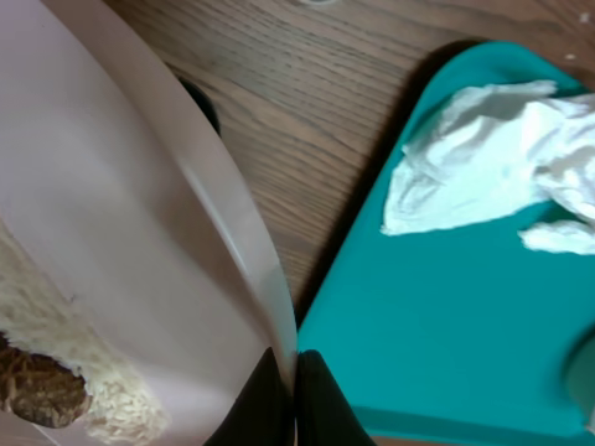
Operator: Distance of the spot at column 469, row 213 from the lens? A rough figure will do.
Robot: approx. 11 inches
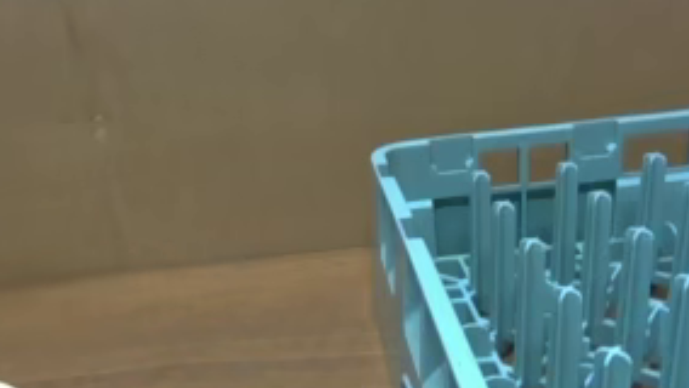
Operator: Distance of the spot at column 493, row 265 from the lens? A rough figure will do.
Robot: approx. 20 inches
